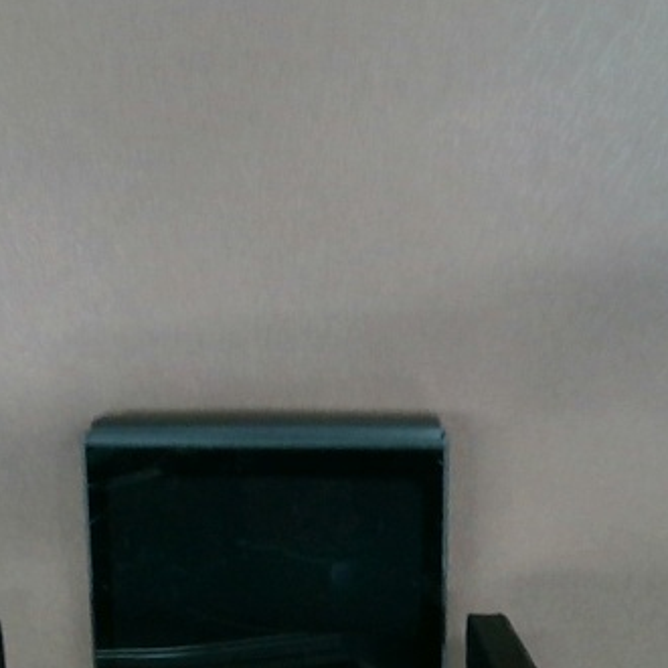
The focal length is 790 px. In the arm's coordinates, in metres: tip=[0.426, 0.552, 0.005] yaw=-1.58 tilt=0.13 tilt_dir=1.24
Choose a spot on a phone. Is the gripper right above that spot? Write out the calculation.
Phone: at (268, 547)
Spot straight below the gripper: (236, 632)
Error right in the image ≈ 0.009 m
Error up in the image ≈ 0.022 m
Image right, in the arm's axes = (cos(yaw), sin(yaw)) = (cos(-1.58), sin(-1.58)) = (-0.009, -1.000)
Image up, in the arm's axes = (-sin(yaw), cos(yaw)) = (1.000, -0.009)
Move = error right × image right + error up × image up = 0.009 × (-0.009, -1.000) + 0.022 × (1.000, -0.009) = (0.022, -0.009) m
Goal = tip + move = (0.426, 0.552) + (0.022, -0.009) = (0.448, 0.543) m
Distance to move = √(0.022² + (-0.009)²) = 0.024 m
Lined up (within 0.02 m)? 0.024 ≥ 0.02, so no
